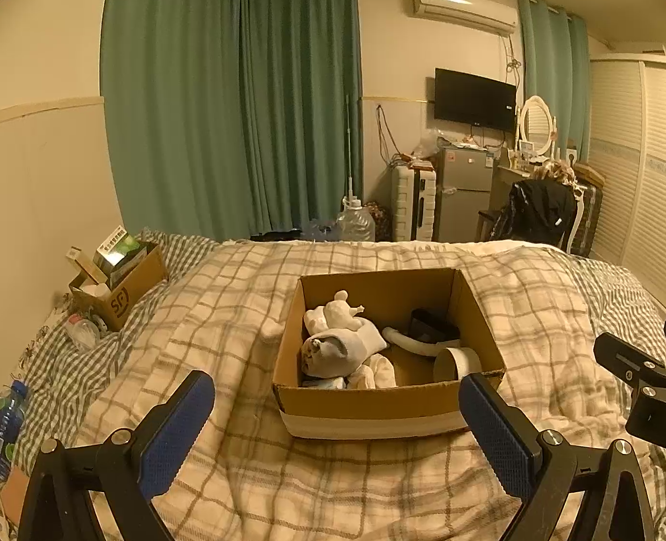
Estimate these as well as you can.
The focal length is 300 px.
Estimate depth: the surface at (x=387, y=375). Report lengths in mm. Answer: about 307 millimetres
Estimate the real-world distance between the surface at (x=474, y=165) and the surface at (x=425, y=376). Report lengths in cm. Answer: about 189.6 centimetres
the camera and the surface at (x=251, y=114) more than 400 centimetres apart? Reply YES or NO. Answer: NO
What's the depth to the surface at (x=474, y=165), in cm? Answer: about 178.9 centimetres
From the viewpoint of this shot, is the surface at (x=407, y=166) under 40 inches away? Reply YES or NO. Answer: NO
